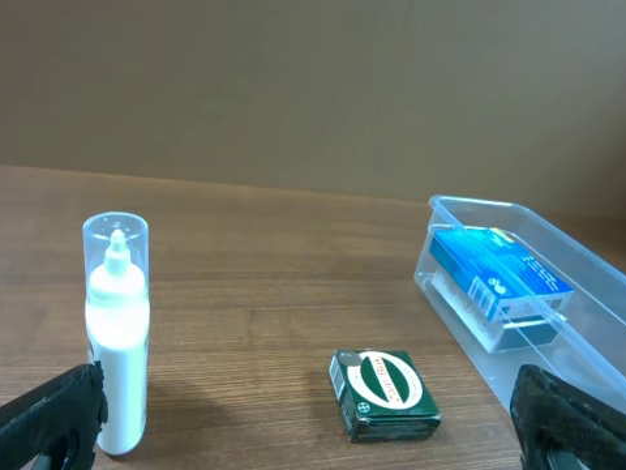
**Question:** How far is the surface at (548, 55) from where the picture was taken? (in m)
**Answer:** 0.615 m

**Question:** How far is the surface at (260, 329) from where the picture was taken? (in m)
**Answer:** 0.366 m

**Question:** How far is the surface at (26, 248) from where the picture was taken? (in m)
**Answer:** 0.398 m

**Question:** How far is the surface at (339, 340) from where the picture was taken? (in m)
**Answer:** 0.375 m

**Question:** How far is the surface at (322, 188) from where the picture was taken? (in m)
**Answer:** 0.656 m

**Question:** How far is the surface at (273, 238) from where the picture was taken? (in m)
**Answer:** 0.507 m

